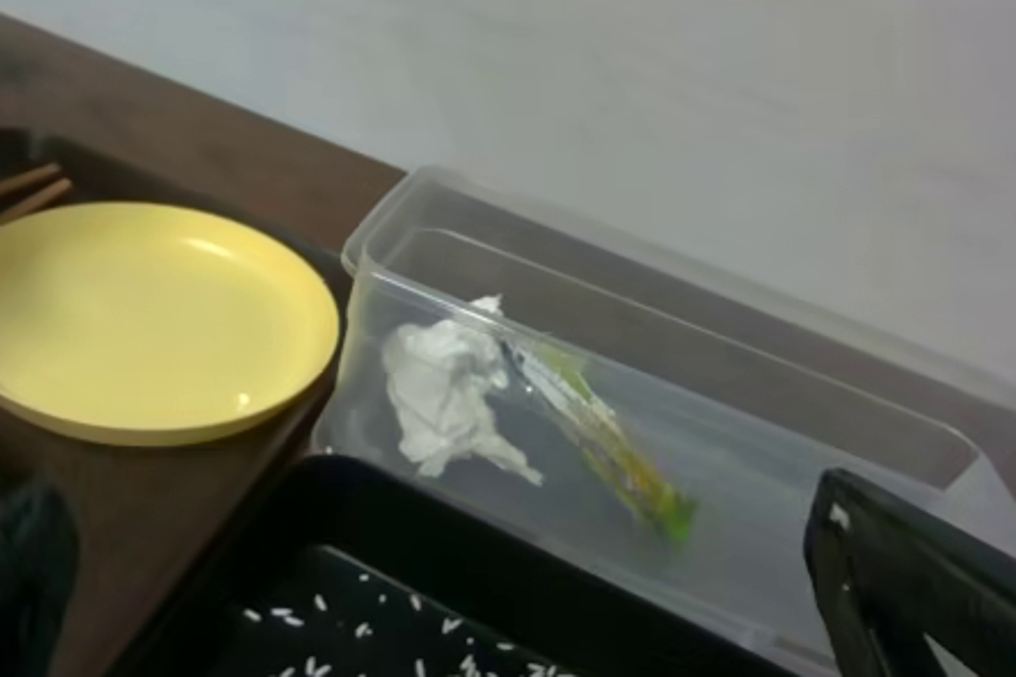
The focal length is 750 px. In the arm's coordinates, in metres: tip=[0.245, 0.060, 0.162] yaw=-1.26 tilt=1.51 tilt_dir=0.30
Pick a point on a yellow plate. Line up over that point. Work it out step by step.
Yellow plate: at (140, 321)
Where the gripper would land: below the picture
Offset right in the picture ≈ -0.113 m
Offset up in the picture ≈ 0.247 m
Picture right, in the arm's axes = (cos(yaw), sin(yaw)) = (cos(-1.26), sin(-1.26)) = (0.306, -0.952)
Picture up, in the arm's axes = (-sin(yaw), cos(yaw)) = (0.952, 0.306)
Move = offset right * picture right + offset up * picture up = -0.113 * (0.306, -0.952) + 0.247 * (0.952, 0.306) = (0.201, 0.183) m
New position = tip + move = (0.245, 0.060) + (0.201, 0.183) = (0.446, 0.243) m
Length of the move = sqrt(0.201^2 + 0.183^2) = 0.272 m
Lined up before the move (within 0.02 m)? 0.272 >= 0.02, so no
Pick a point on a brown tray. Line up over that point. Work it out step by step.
Brown tray: at (149, 497)
Where the gripper would land: below the picture
Offset right in the picture ≈ -0.072 m
Offset up in the picture ≈ 0.144 m
Picture right, in the arm's axes = (cos(yaw), sin(yaw)) = (cos(-1.26), sin(-1.26)) = (0.306, -0.952)
Picture up, in the arm's axes = (-sin(yaw), cos(yaw)) = (0.952, 0.306)
Move = offset right * picture right + offset up * picture up = -0.072 * (0.306, -0.952) + 0.144 * (0.952, 0.306) = (0.115, 0.113) m
New position = tip + move = (0.245, 0.060) + (0.115, 0.113) = (0.360, 0.173) m
Length of the move = sqrt(0.115^2 + 0.113^2) = 0.161 m
Lined up before the move (within 0.02 m)? 0.161 >= 0.02, so no
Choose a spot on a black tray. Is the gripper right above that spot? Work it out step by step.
Black tray: at (344, 524)
Where the gripper would land: below the picture
Offset right in the picture ≈ 0.003 m
Offset up in the picture ≈ 0.140 m
Picture right, in the arm's axes = (cos(yaw), sin(yaw)) = (cos(-1.26), sin(-1.26)) = (0.306, -0.952)
Picture up, in the arm's axes = (-sin(yaw), cos(yaw)) = (0.952, 0.306)
Move = offset right * picture right + offset up * picture up = 0.003 * (0.306, -0.952) + 0.140 * (0.952, 0.306) = (0.134, 0.040) m
New position = tip + move = (0.245, 0.060) + (0.134, 0.040) = (0.379, 0.100) m
Length of the move = sqrt(0.134^2 + 0.040^2) = 0.140 m
Lined up (within 0.02 m)? 0.140 >= 0.02, so no
